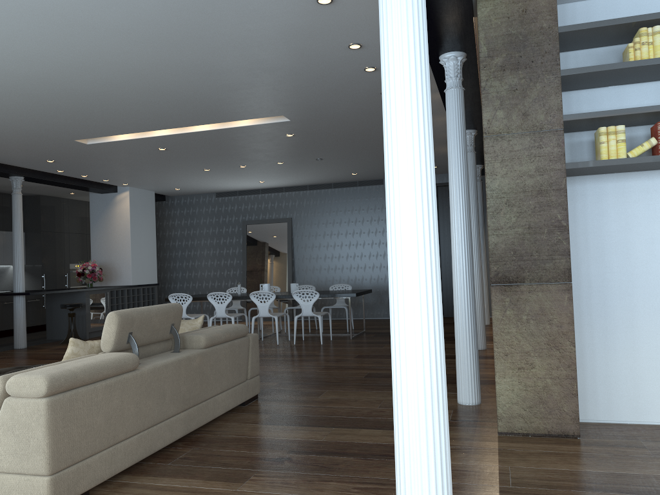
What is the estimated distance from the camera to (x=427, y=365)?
6.00ft

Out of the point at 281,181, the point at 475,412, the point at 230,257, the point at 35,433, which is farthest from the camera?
the point at 230,257

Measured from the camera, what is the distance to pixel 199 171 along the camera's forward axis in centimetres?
1049

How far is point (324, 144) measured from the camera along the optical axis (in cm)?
859

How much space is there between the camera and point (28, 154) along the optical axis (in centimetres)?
843

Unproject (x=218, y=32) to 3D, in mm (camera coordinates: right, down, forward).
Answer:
(-858, -1650, 4388)

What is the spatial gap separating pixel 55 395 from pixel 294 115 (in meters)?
4.73

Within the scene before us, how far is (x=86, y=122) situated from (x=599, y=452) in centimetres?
625

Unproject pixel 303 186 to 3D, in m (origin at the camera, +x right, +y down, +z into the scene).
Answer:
(-0.60, -1.36, 12.79)

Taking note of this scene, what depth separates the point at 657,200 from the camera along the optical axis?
12.9 ft

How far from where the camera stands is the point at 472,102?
245 inches

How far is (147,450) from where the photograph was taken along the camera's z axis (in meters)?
3.49

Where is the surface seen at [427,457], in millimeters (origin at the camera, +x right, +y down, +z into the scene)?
(310, 666, 1816)

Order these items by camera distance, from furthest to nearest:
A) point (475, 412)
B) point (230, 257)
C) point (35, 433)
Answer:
1. point (230, 257)
2. point (475, 412)
3. point (35, 433)

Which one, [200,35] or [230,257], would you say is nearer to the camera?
[200,35]

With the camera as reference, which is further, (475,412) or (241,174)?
(241,174)

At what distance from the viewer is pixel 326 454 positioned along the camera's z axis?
141 inches

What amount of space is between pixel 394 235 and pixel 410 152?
0.27 meters

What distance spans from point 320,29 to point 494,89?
1448 mm

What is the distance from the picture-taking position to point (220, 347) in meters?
4.48

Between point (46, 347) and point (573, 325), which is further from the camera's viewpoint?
point (46, 347)

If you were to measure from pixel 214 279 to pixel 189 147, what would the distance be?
546 centimetres

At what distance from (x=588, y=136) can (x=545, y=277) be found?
3.66ft
